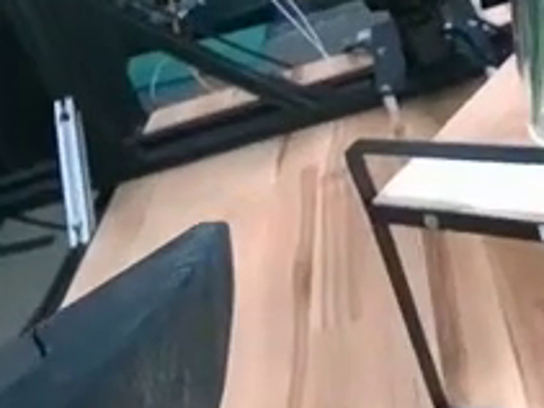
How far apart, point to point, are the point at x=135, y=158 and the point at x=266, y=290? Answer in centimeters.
about 32.3 centimeters
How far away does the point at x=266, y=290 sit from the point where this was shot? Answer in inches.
about 25.7 inches
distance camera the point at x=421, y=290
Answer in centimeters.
about 58.1 centimeters
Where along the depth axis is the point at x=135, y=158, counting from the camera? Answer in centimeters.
about 91.9 centimeters
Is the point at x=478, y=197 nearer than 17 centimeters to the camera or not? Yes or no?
no
